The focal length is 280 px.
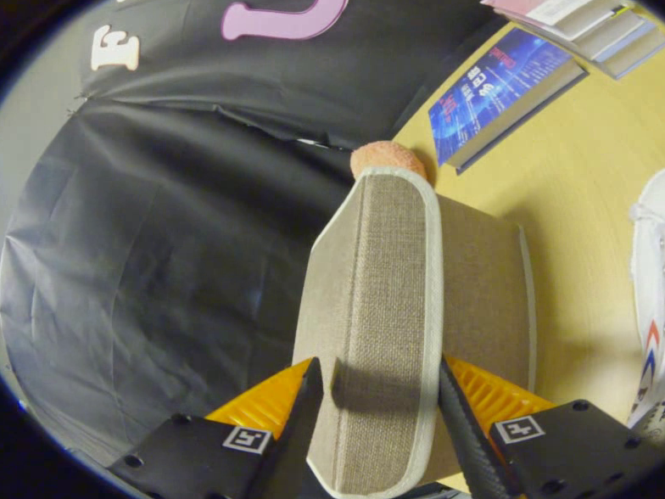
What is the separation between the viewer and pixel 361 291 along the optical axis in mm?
135

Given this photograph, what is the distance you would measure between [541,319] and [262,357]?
61.0 centimetres

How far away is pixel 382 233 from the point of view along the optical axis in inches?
5.82

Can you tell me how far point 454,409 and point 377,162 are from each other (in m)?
0.439

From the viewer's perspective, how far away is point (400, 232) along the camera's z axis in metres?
0.147

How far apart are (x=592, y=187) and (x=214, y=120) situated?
93.9cm

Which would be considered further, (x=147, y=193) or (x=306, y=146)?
(x=306, y=146)

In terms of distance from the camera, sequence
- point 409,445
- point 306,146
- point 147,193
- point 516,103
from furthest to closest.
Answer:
point 306,146 → point 147,193 → point 516,103 → point 409,445

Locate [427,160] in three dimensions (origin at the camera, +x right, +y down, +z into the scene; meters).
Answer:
(0.167, -0.186, 0.458)

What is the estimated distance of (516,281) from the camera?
0.664ft

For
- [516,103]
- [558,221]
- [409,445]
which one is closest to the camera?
[409,445]

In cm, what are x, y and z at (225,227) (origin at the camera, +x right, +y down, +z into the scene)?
(-29.2, -6.6, 71.2)

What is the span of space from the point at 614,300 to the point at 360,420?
210mm

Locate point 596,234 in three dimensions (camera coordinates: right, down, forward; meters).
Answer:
(0.218, -0.016, 0.154)

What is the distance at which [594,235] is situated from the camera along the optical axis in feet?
0.513

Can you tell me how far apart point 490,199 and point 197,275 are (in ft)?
2.174

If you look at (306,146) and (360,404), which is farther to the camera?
(306,146)

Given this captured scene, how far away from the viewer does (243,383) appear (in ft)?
1.924

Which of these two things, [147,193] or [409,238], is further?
[147,193]

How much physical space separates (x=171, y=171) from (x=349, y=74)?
0.587 metres

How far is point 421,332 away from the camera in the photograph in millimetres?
122

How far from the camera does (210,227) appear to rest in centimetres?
70.0

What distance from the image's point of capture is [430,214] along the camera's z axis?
15.0cm
